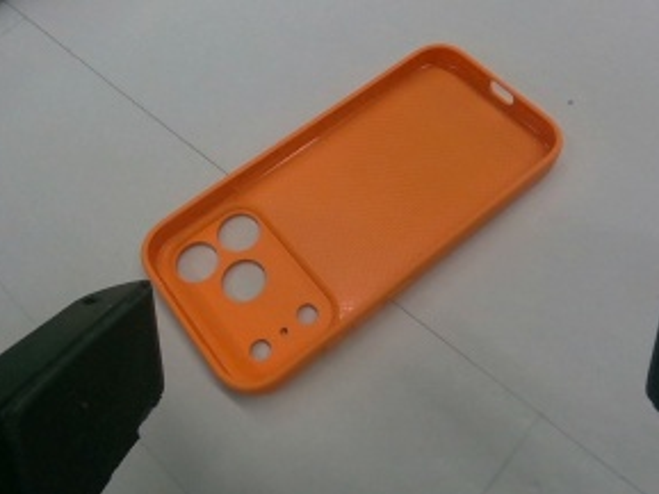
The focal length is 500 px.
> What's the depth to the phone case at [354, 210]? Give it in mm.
191
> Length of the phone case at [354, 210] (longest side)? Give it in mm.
160
